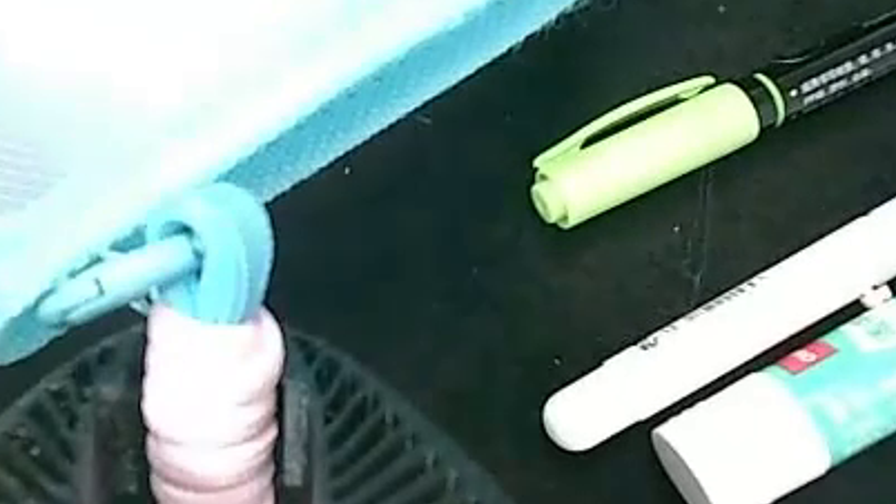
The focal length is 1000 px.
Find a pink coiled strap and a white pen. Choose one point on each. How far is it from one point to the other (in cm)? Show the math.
Pink coiled strap: at (212, 373), depth ≈ 11.4 cm
White pen: at (852, 266), depth ≈ 18.9 cm
Difference across the image ≈ 11.4 cm
Depth difference = 18.9 − 11.4 = 7.5 cm
Straight-line distance = √(difference across the image² + depth difference²) = √(11.4² + 7.5²) = 13.6 cm
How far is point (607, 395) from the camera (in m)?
0.182
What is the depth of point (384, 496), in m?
0.104
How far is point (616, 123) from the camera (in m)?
0.191
